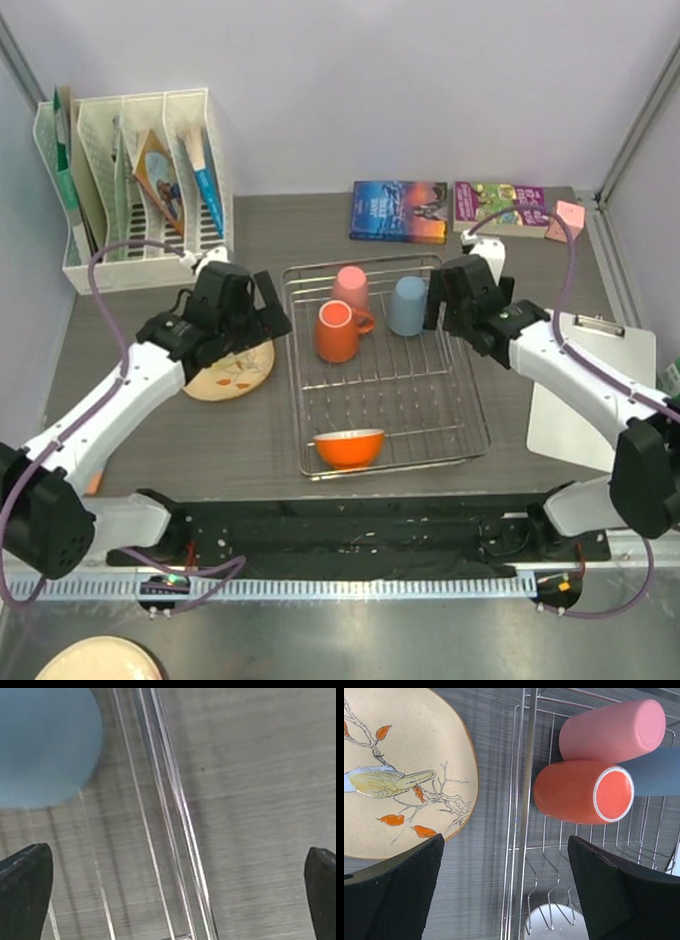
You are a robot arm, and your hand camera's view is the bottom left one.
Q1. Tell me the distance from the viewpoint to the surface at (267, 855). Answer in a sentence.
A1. I'd say 27.1 cm.

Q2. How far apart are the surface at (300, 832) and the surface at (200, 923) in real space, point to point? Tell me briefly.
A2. Straight line: 7.7 cm.

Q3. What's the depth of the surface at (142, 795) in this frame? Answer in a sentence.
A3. The camera is 27.4 cm from the surface at (142, 795).

